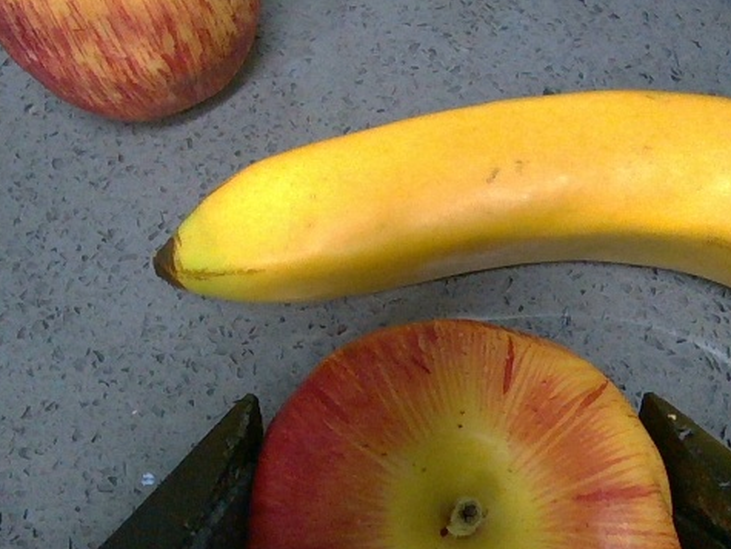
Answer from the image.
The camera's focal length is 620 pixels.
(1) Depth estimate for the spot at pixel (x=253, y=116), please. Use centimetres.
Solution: About 17.9 centimetres.
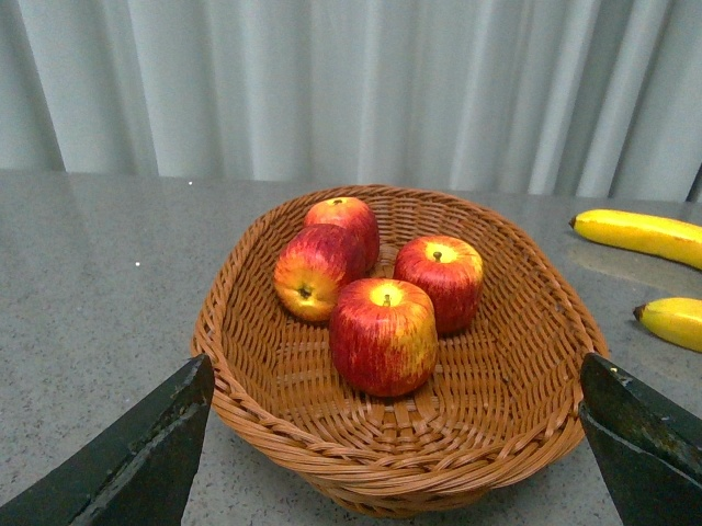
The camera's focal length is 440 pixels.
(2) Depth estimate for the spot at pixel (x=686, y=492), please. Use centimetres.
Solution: About 7.1 centimetres.
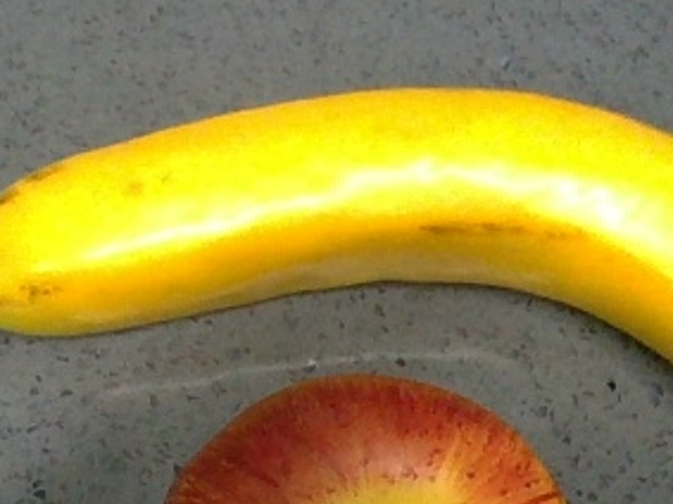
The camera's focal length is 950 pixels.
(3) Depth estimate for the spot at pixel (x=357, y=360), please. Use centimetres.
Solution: About 21.3 centimetres.
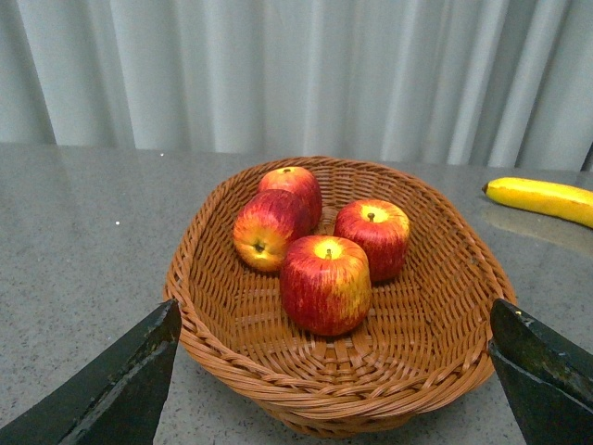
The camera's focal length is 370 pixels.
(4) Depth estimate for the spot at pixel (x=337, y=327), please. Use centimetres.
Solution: About 25.4 centimetres.
